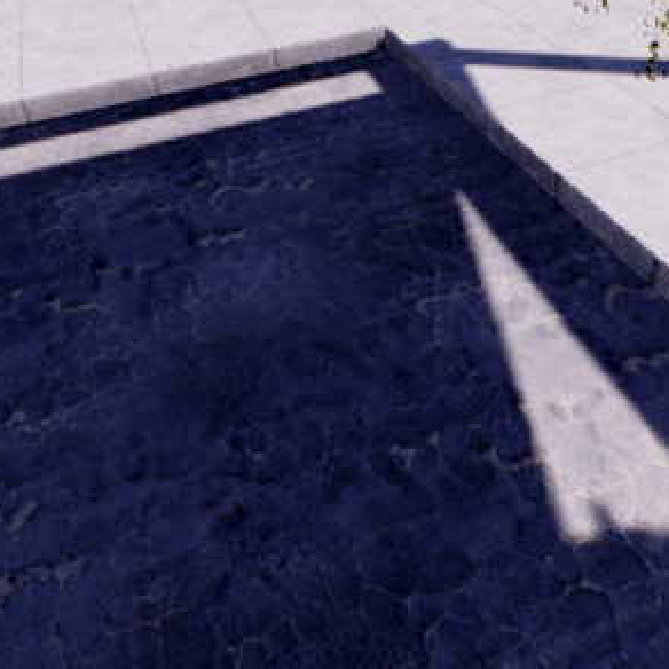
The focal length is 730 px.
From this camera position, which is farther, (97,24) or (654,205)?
(97,24)

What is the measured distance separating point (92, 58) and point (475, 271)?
4808 millimetres

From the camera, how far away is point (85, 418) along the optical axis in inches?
202

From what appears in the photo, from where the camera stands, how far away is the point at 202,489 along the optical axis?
4672 mm

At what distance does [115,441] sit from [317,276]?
76.0 inches

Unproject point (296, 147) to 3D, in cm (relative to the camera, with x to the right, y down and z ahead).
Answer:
(-35, -186, 709)

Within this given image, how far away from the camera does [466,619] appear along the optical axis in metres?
3.99

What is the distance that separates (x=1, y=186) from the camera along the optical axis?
7.02 metres

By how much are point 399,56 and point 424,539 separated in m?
5.23

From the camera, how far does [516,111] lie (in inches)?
237

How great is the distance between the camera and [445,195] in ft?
21.0

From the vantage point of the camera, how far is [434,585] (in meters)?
4.13

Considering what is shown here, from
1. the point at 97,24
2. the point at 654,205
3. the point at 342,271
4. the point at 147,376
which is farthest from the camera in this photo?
the point at 97,24

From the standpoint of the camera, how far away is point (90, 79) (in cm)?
732

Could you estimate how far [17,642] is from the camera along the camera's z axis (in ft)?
13.7

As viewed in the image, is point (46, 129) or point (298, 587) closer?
point (298, 587)

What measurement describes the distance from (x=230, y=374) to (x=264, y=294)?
0.80 m

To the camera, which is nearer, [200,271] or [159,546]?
[159,546]

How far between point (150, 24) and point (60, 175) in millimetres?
2419

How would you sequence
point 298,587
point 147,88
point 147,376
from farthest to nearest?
point 147,88
point 147,376
point 298,587

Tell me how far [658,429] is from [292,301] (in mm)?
2759

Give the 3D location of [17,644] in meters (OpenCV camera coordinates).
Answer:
(-1.64, 1.60, 4.17)

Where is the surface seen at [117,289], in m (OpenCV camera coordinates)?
(-1.69, -0.39, 5.94)
